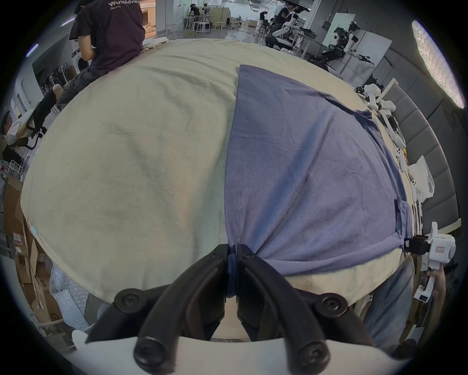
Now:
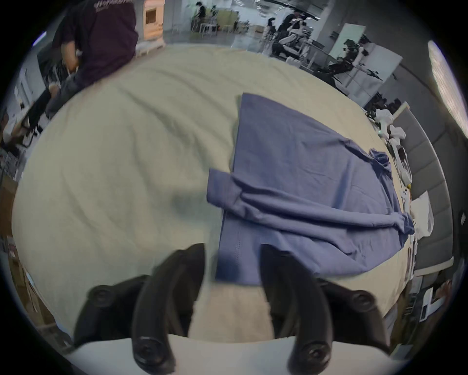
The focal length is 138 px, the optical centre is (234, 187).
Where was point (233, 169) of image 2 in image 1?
[237, 96]
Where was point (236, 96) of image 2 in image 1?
[235, 67]
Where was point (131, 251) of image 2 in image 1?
[163, 135]
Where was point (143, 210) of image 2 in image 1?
[176, 114]
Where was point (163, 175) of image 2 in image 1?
[190, 98]
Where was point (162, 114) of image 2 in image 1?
[184, 75]
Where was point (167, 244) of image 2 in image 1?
[194, 127]
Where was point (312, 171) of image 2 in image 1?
[295, 104]
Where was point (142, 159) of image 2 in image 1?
[174, 93]
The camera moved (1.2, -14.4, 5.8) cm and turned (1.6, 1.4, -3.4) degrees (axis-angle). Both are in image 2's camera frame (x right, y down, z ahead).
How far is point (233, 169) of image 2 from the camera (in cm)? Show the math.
In image 1: (237, 96)
Lens distortion: too large to triangulate
Depth ≈ 17.4 cm
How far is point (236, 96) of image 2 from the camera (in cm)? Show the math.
In image 1: (235, 67)
Lens distortion: too large to triangulate
Depth ≈ 24.5 cm
